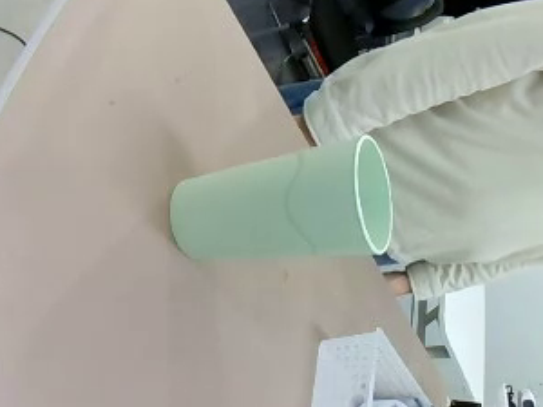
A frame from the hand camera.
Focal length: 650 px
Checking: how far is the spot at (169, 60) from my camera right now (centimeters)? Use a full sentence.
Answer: Along the camera's viewing axis, the spot at (169, 60) is 54.2 cm out.
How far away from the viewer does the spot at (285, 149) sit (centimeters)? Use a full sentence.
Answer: As far as I can tell, the spot at (285, 149) is 72.5 cm from the camera.
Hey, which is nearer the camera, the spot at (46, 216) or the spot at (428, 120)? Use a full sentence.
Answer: Weighing the spot at (46, 216) against the spot at (428, 120) for camera distance, the nearer is the spot at (46, 216).
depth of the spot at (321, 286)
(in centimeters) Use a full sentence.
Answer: In camera coordinates, the spot at (321, 286) has a depth of 77.3 cm.
